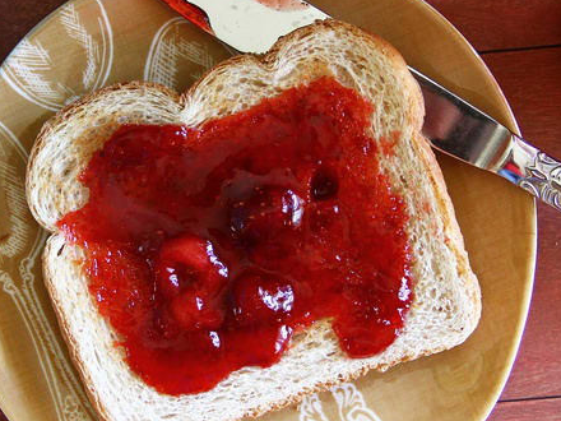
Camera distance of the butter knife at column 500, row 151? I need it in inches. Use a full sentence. The z-distance from the camera to the butter knife at column 500, row 151 is 14.2 in.
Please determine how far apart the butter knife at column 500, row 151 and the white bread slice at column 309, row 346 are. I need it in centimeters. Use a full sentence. The distance from the butter knife at column 500, row 151 to the white bread slice at column 309, row 346 is 7.4 cm.
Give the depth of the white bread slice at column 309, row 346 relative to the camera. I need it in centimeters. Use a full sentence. In camera coordinates, the white bread slice at column 309, row 346 has a depth of 36.4 cm.
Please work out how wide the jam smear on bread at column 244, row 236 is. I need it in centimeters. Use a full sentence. From the image, the width of the jam smear on bread at column 244, row 236 is estimated at 8.7 cm.
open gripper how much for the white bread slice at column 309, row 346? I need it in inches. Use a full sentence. A gripper closing on the white bread slice at column 309, row 346 needs an opening of about 4.4 in.
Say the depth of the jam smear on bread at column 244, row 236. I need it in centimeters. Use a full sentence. The camera sees the jam smear on bread at column 244, row 236 at a depth of 35.6 cm.
